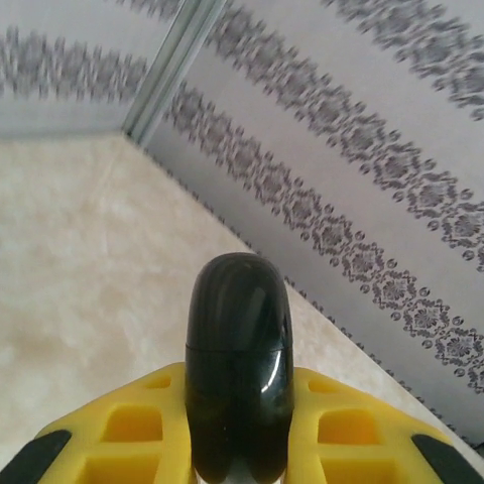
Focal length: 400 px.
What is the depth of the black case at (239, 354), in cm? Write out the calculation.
Physical span ≈ 3.7 cm
Opposite edges: (239, 252), (239, 457)
Apparent span = 457 - 252 = 205 px
Depth = focal length × physical span / apparent span = 400 × 3.7 / 205 = 7.2 cm
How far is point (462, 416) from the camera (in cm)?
58.4
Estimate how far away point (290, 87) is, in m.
0.556
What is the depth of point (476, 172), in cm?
49.3
